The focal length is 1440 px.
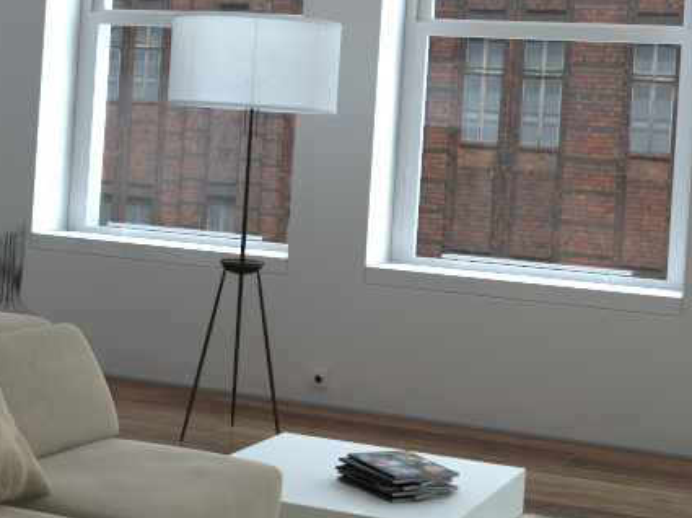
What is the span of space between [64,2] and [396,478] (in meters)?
3.95

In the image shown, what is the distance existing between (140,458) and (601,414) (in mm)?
2984

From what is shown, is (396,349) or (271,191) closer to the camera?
(396,349)

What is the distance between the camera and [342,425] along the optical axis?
6439mm

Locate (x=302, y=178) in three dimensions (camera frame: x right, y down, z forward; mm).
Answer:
(-208, -382, 6814)

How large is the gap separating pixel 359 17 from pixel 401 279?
123 cm

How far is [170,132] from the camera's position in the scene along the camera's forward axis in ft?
24.4

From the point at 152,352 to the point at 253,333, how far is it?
0.56m

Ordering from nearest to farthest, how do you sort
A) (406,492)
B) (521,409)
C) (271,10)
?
(406,492)
(521,409)
(271,10)

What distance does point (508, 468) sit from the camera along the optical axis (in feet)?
16.3

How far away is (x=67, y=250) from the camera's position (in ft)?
24.0

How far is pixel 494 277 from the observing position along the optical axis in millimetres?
6560

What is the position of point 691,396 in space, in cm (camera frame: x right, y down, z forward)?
(146, 58, 621)

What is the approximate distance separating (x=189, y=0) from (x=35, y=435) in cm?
405

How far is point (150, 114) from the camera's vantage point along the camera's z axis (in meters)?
7.47

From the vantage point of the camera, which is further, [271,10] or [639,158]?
[271,10]

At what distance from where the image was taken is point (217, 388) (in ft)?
23.1

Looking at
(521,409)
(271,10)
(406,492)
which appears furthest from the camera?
(271,10)

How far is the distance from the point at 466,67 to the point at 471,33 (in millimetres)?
164

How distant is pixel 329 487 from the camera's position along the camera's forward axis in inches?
179

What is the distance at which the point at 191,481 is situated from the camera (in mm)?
3696

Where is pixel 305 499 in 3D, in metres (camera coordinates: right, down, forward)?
(-0.12, 0.71, 4.39)
